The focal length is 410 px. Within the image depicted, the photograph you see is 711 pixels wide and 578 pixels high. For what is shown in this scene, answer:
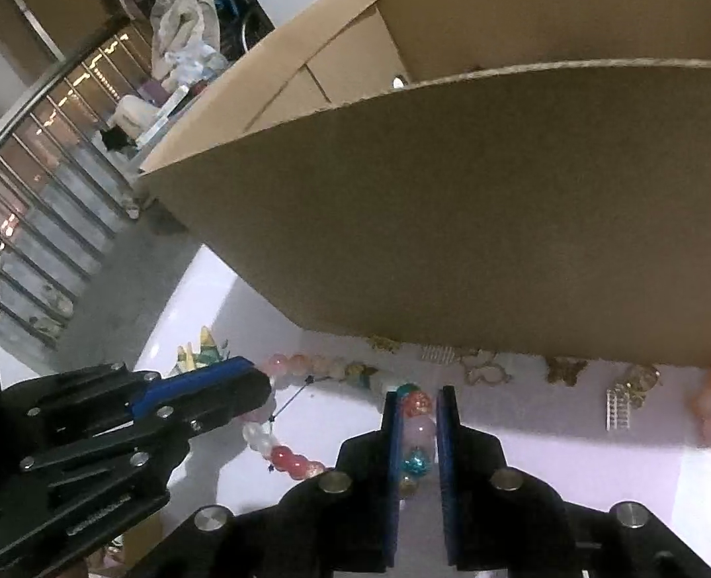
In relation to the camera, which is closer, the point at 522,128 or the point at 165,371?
the point at 522,128

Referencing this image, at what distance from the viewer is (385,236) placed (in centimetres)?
11.1

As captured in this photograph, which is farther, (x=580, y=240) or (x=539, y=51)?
(x=539, y=51)

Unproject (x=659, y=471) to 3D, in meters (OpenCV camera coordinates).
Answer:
(0.098, 0.061, 0.097)

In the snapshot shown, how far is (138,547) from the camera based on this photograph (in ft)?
0.550

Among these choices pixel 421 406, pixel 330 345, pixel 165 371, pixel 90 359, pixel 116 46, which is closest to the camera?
pixel 421 406

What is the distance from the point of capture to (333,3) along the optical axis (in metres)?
0.201

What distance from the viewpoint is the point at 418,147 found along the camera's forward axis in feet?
0.258

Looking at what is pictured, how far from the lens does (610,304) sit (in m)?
0.099

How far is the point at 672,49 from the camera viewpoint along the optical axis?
174mm

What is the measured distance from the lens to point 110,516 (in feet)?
0.310

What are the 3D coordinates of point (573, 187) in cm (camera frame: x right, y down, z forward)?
(4.2, -2.1, 7.0)

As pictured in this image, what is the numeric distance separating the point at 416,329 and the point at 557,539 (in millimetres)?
110

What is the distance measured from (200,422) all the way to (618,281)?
0.151m

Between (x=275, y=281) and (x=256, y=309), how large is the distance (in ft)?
0.288

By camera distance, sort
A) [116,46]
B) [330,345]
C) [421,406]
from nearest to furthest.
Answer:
1. [421,406]
2. [330,345]
3. [116,46]

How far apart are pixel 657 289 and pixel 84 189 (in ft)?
8.876

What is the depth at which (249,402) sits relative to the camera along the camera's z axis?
6.65 inches

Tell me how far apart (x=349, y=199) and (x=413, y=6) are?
22.1 centimetres

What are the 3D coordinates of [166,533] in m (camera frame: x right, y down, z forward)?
(-0.116, 0.137, 0.188)

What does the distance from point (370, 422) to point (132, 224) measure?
2.463 metres

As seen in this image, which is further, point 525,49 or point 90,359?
point 90,359

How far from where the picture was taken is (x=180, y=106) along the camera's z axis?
1.313 meters
